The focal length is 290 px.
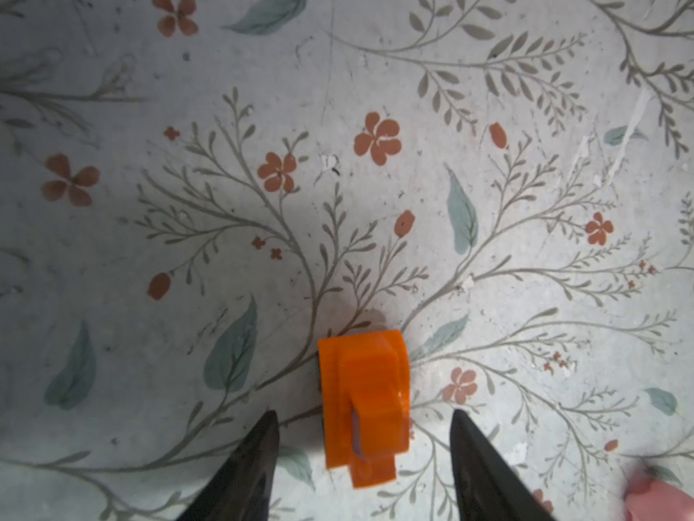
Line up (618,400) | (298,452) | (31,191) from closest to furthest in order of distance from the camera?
(31,191) → (298,452) → (618,400)

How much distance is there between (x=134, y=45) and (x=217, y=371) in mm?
95

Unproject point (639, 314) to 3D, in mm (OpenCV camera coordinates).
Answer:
(139, 24, 131)

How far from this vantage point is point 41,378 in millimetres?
93

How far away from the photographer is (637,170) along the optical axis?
0.401 ft

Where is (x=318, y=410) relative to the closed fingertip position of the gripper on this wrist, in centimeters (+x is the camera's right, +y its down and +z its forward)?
(-1.5, 0.1, 1.5)

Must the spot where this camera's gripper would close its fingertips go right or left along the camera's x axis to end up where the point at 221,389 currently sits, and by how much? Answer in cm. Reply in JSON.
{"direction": "left", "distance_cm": 4.7}

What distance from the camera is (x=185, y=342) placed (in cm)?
9.9

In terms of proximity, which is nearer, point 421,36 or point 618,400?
point 421,36

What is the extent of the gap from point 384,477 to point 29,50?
15.1cm

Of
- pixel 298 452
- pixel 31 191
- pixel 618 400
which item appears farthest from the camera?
pixel 618 400

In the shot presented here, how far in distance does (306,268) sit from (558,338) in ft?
0.372

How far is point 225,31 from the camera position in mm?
91

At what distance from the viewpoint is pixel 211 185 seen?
0.095m

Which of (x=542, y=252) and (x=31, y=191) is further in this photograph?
(x=542, y=252)

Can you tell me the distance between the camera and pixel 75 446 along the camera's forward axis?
9.6cm

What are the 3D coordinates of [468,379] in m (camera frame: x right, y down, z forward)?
(0.051, 0.046, 0.118)

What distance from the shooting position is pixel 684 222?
130mm

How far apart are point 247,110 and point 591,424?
193 mm

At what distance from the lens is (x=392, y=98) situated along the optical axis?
10.1 centimetres

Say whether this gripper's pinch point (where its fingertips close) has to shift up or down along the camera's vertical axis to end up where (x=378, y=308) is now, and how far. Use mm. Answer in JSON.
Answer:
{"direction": "up", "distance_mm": 34}

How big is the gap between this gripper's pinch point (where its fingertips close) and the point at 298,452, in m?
0.031

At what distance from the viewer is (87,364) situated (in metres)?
0.095

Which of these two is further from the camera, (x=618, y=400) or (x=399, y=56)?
(x=618, y=400)

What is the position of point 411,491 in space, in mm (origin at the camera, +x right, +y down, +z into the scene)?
(27, 89, 119)

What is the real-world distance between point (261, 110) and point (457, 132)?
0.227ft

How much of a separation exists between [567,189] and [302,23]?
11.7 centimetres
